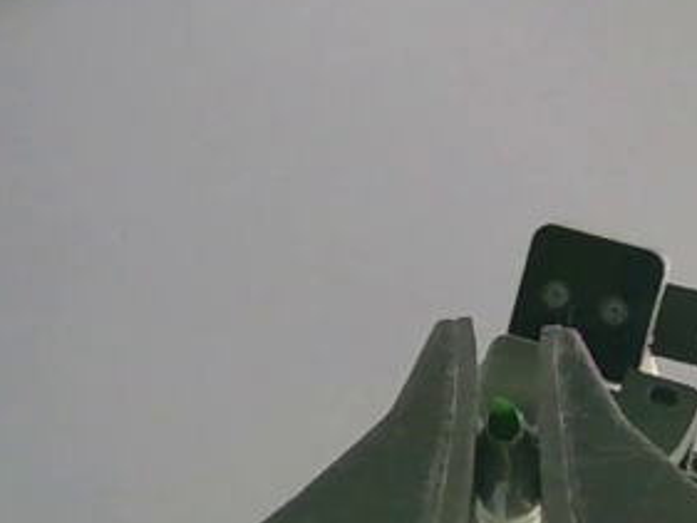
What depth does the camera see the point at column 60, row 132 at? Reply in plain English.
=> The range from the camera to the point at column 60, row 132 is 902 mm.
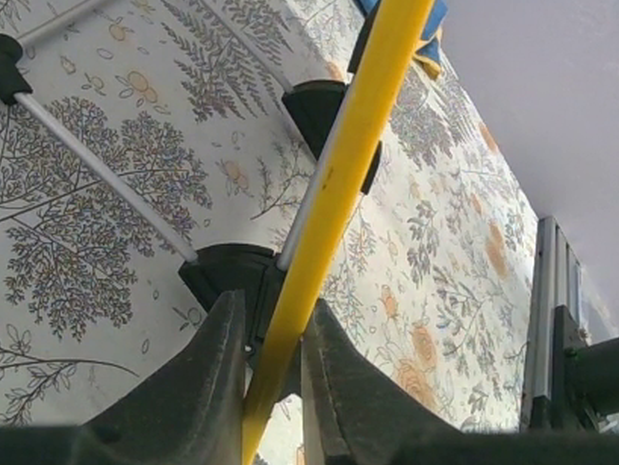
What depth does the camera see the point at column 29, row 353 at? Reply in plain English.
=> The range from the camera to the point at column 29, row 353 is 192 mm.
